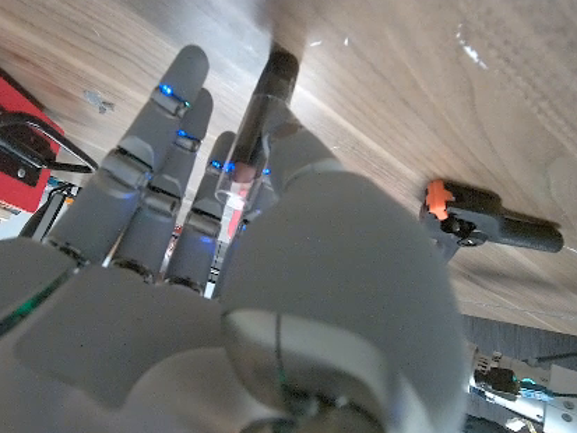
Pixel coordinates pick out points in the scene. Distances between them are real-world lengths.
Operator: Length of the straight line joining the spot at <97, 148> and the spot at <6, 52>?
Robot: 15.8 centimeters
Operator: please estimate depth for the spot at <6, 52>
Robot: 20.3 centimeters
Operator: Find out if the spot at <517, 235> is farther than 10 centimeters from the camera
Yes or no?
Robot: yes
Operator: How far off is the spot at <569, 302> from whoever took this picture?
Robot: 50.5 centimeters
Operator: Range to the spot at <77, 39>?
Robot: 17.7 centimeters
